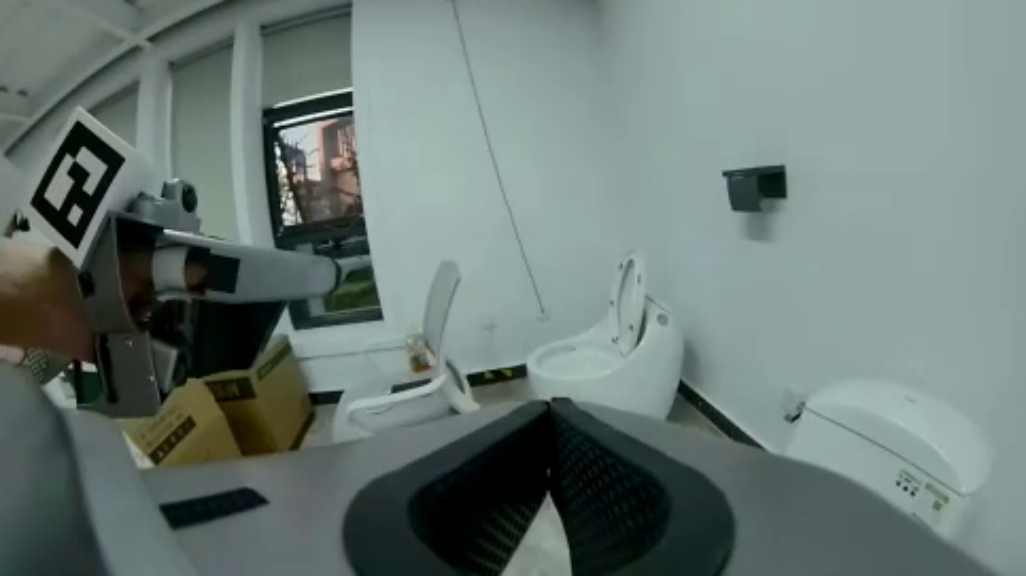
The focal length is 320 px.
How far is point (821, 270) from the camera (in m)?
0.74
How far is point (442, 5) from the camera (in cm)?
157.6
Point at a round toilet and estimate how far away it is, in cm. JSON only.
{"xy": [623, 362], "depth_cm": 113.9}
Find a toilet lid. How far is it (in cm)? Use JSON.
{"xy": [627, 313], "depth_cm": 123.0}
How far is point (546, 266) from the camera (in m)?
1.86
